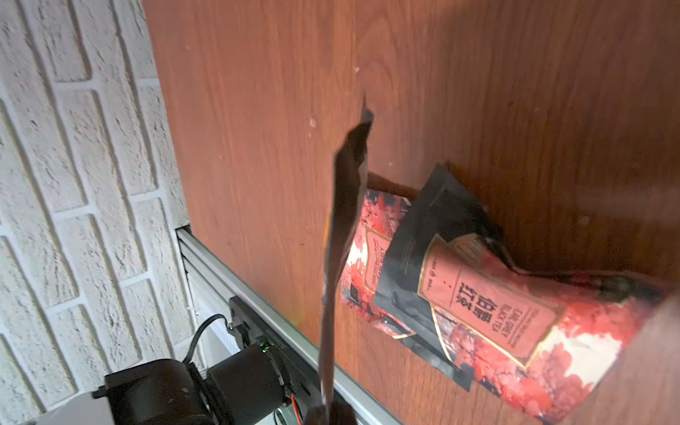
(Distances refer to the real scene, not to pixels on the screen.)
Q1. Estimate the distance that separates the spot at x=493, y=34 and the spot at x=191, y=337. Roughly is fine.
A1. 0.67 m

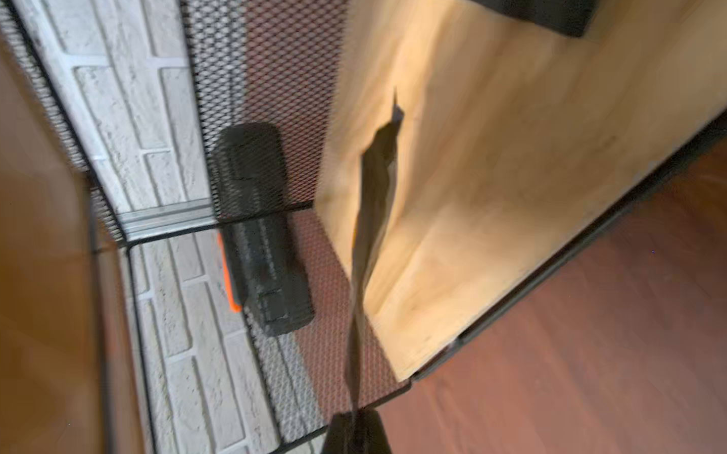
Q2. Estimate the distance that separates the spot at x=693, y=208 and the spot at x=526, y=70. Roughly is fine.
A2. 0.05 m

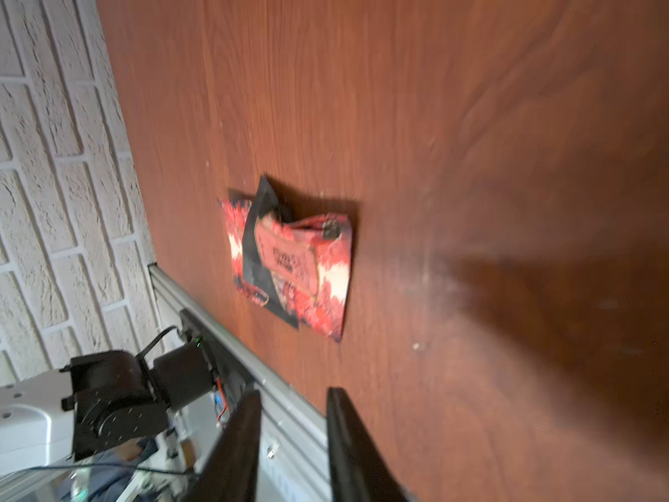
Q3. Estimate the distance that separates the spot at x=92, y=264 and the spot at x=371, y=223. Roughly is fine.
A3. 0.60 m

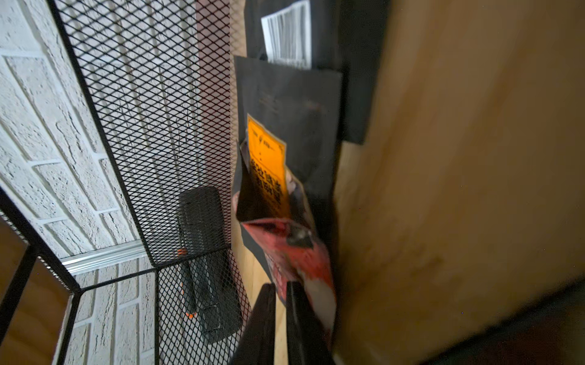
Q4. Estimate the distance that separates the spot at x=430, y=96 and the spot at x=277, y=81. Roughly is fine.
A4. 0.05 m

